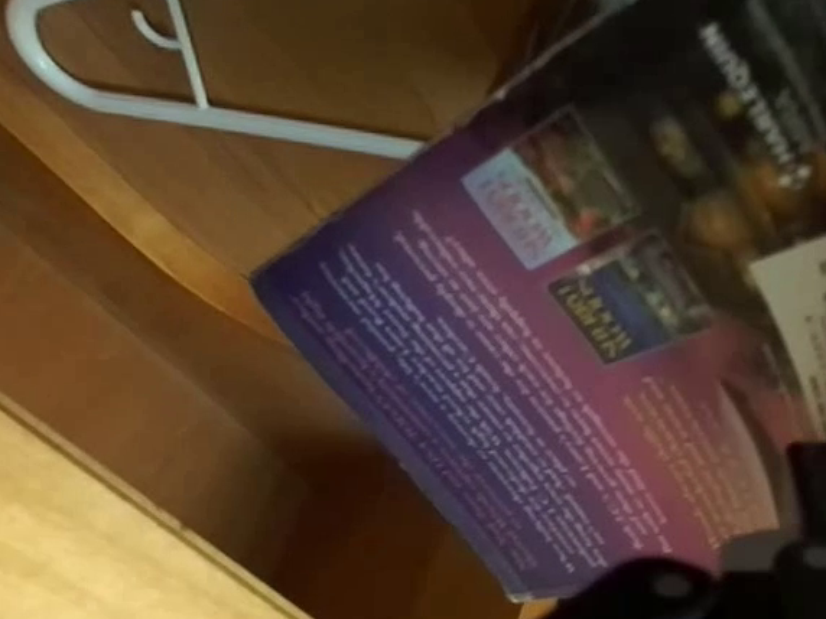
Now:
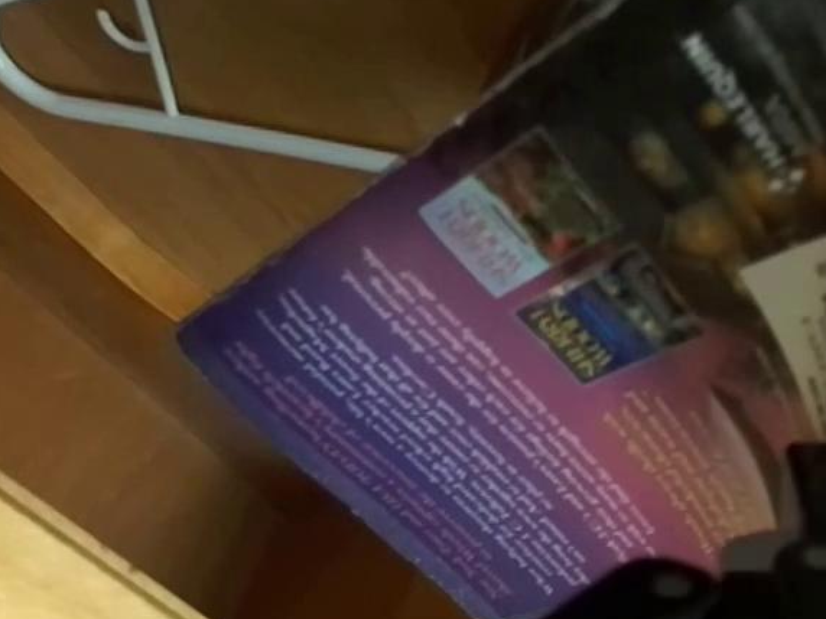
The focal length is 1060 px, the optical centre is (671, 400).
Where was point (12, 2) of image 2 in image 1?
[52, 5]
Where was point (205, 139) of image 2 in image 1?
[235, 130]
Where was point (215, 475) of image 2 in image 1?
[248, 449]
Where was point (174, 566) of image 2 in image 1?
[217, 526]
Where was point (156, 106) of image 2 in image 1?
[188, 99]
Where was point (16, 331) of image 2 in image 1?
[60, 315]
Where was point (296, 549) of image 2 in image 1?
[326, 518]
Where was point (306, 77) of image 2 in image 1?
[328, 69]
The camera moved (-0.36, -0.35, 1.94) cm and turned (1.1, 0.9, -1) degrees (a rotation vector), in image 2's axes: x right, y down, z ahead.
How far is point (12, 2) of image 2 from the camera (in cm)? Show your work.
Match in image 1: (52, 5)
Lens distortion: small
Without the rotation = (52, 5) rotated by (-1.1, -0.9, 1) degrees = (41, 14)
Shift in x = 41 − 12 = 29 px
Pixels from centre = 41 − 671 = -630 px
Depth = (focal length × move right − pixels from centre × move ahead) ÷ shift = (1060 × (-0.36) − (-630) × 1.94) ÷ 29 = (-381.6 − (-1222.2)) ÷ 29 = 840.6 ÷ 29 = 29.0 cm
